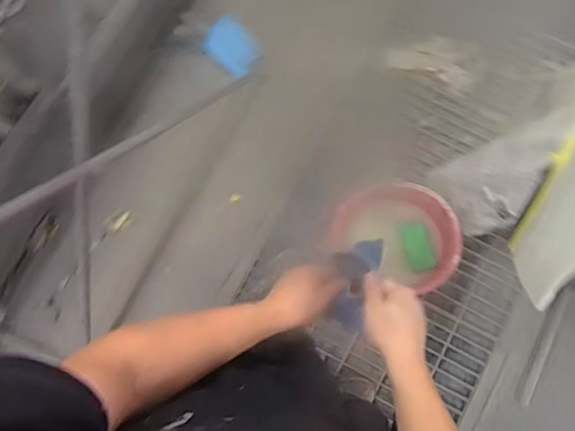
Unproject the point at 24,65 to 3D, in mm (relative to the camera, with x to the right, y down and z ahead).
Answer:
(-616, -354, 1202)

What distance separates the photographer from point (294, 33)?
1804 millimetres

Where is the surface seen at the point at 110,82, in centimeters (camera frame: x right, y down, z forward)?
(-56.2, -42.5, 161.1)

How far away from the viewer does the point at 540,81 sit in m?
1.469

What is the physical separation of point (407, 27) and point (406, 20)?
0.025 meters

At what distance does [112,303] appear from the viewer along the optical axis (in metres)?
1.597

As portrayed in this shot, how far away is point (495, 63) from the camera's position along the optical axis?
61.59 inches

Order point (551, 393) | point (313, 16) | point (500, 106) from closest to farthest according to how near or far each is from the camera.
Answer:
point (551, 393) < point (500, 106) < point (313, 16)

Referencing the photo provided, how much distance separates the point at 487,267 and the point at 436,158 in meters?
0.377

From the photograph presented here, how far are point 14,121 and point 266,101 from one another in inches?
28.37

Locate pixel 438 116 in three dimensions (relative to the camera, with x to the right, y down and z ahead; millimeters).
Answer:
(519, -339, 1652)

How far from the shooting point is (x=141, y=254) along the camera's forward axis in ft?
5.372

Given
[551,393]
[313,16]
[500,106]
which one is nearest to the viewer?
[551,393]

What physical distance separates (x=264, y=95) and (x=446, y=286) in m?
0.865

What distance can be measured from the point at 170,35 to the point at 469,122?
1.063 m

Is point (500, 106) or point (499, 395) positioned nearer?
point (499, 395)

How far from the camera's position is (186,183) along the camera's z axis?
1.661 metres

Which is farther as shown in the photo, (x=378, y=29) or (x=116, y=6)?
(x=378, y=29)

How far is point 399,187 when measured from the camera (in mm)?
1342

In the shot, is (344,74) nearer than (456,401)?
No

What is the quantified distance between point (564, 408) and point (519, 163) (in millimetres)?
774

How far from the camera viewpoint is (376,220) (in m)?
1.377

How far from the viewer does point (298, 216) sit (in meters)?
1.604
